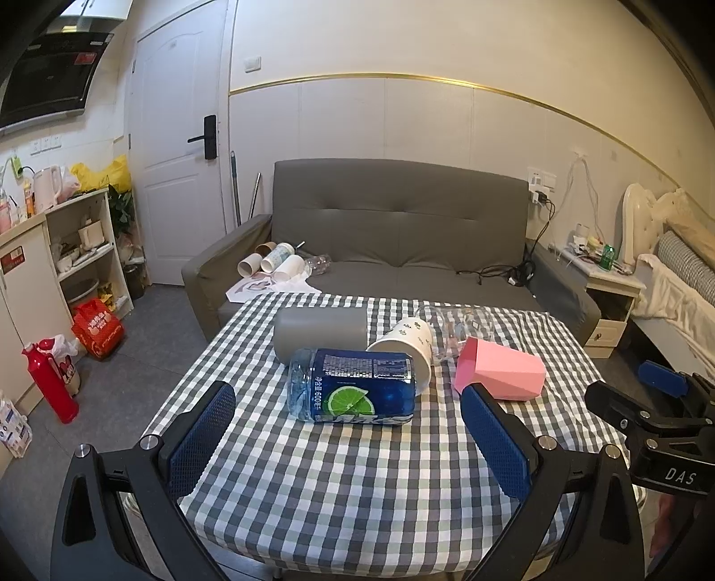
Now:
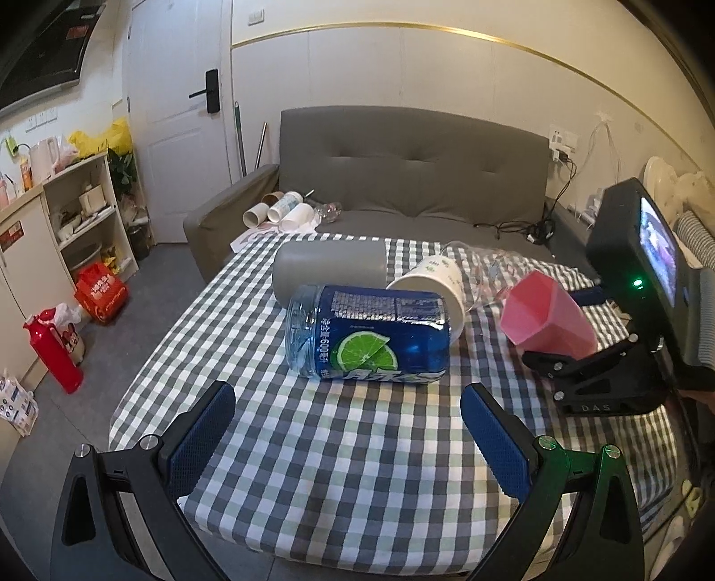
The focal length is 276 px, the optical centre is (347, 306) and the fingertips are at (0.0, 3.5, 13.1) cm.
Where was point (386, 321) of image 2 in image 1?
[365, 378]
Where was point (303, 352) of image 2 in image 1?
[300, 400]
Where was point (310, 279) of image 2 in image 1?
[305, 342]
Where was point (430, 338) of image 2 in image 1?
[400, 389]
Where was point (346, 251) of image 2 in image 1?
[334, 318]
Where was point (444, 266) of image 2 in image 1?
[416, 328]
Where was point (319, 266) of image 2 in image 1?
[312, 330]
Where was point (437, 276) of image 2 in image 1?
[407, 339]
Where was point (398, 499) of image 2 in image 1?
[377, 513]
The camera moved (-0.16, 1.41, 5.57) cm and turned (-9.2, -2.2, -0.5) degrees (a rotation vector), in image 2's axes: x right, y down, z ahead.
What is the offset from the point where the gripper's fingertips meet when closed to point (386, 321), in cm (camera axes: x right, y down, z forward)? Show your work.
Match in image 1: (365, 378)
Lens distortion: too large to triangulate
Depth: about 17.6 cm
Right of the camera = (x - centre x) * depth / focal length = (386 - 347) * 17.6 / 276 = 2.5 cm
Down from the camera = (y - centre y) * depth / focal length = (321 - 306) * 17.6 / 276 = 1.0 cm
Offset = (right, down, depth) - fingertips = (2.5, 1.0, 17.6) - (0.0, 3.5, 13.1) = (2.5, -2.5, 4.5) cm
Would closing now pinch that exact spot? no
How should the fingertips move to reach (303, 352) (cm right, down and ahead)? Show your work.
Match in image 1: (300, 400)
Lens distortion: too large to triangulate
Depth: about 18.0 cm
Right of the camera = (x - centre x) * depth / focal length = (303 - 347) * 18.0 / 276 = -2.9 cm
Down from the camera = (y - centre y) * depth / focal length = (352 - 306) * 18.0 / 276 = 3.0 cm
Offset = (right, down, depth) - fingertips = (-2.9, 3.0, 18.0) - (0.0, 3.5, 13.1) = (-2.9, -0.5, 4.9) cm
Would closing now pinch that exact spot? no
